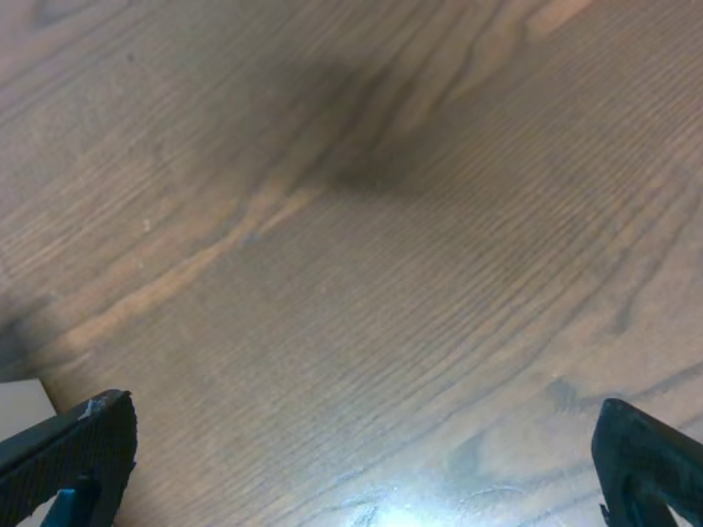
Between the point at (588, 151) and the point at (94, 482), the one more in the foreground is the point at (94, 482).
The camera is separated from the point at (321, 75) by 13 inches.
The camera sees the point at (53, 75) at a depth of 14 inches.
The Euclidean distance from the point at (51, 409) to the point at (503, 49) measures 15 inches.
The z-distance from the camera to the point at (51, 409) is 13 inches.
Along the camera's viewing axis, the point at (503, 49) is 12 inches out.
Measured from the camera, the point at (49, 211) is 14 inches away.
